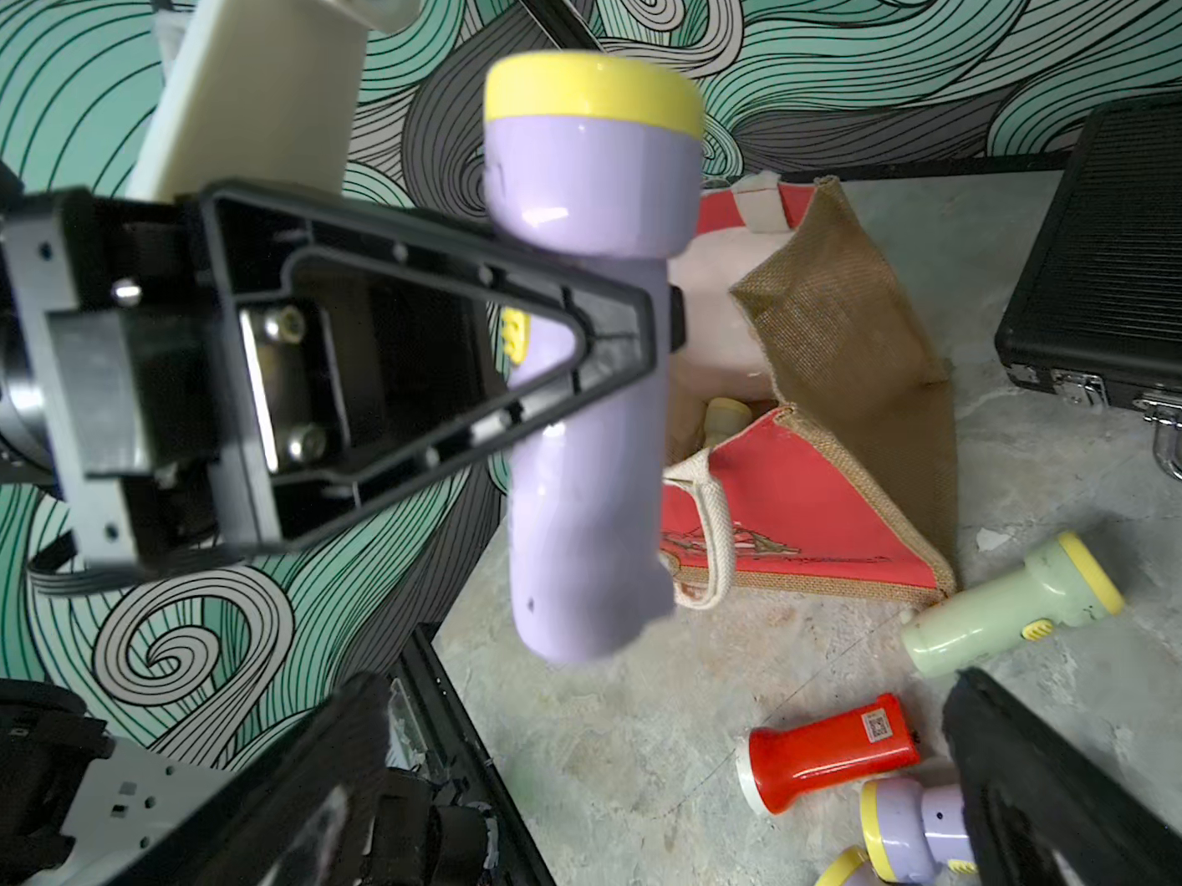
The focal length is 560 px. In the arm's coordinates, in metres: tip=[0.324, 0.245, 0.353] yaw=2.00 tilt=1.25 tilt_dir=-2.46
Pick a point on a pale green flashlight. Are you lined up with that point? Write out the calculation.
Pale green flashlight: pixel (1060, 591)
Where the gripper would land, going straight down: (1038, 839)
Gap right in the image ≈ 0.058 m
Gap up in the image ≈ 0.102 m
Image right, in the arm's axes = (cos(yaw), sin(yaw)) = (cos(2.00), sin(2.00)) = (-0.416, 0.909)
Image up, in the arm's axes = (-sin(yaw), cos(yaw)) = (-0.909, -0.416)
Move = gap right * image right + gap up * image up = 0.058 * (-0.416, 0.909) + 0.102 * (-0.909, -0.416) = (-0.117, 0.010) m
Goal = tip + move = (0.324, 0.245) + (-0.117, 0.010) = (0.207, 0.255) m
Distance to move = sqrt((-0.117)^2 + 0.010^2) = 0.117 m
Lined up (within 0.02 m)? 0.117 >= 0.02, so no
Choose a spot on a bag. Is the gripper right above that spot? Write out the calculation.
Bag: pixel (815, 504)
Where the gripper would land, going straight down: (1038, 839)
Gap right in the image ≈ -0.038 m
Gap up in the image ≈ 0.138 m
Image right, in the arm's axes = (cos(yaw), sin(yaw)) = (cos(2.00), sin(2.00)) = (-0.416, 0.909)
Image up, in the arm's axes = (-sin(yaw), cos(yaw)) = (-0.909, -0.416)
Move = gap right * image right + gap up * image up = -0.038 * (-0.416, 0.909) + 0.138 * (-0.909, -0.416) = (-0.110, -0.092) m
Goal = tip + move = (0.324, 0.245) + (-0.110, -0.092) = (0.214, 0.153) m
Distance to move = sqrt((-0.110)^2 + (-0.092)^2) = 0.143 m
Lined up (within 0.02 m)? 0.143 >= 0.02, so no
